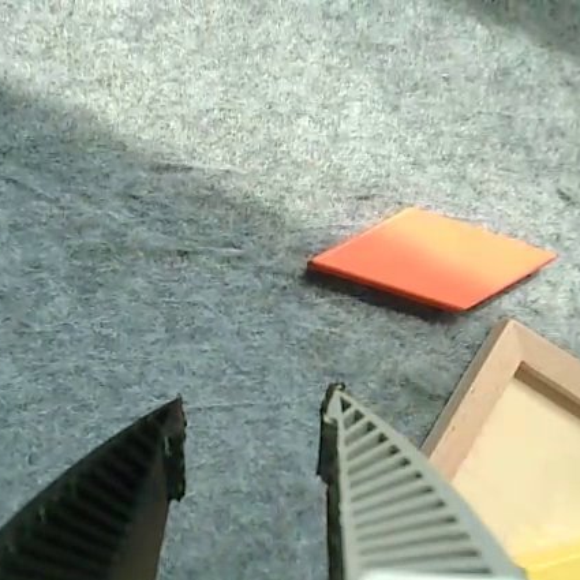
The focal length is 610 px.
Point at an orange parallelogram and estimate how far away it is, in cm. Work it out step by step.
Location: (430, 257)
Endpoints: (419, 302), (445, 217)
Size in the image = √((445 - 419)² + (302 - 217)²) = 89 px
Real size ≈ 2.6 cm
Distance from the camera = focal length · real size / size in the image = 610 · 2.6 / 89 = 17.8 cm
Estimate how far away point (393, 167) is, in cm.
19.2
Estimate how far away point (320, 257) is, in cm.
18.0
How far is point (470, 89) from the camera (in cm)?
19.5
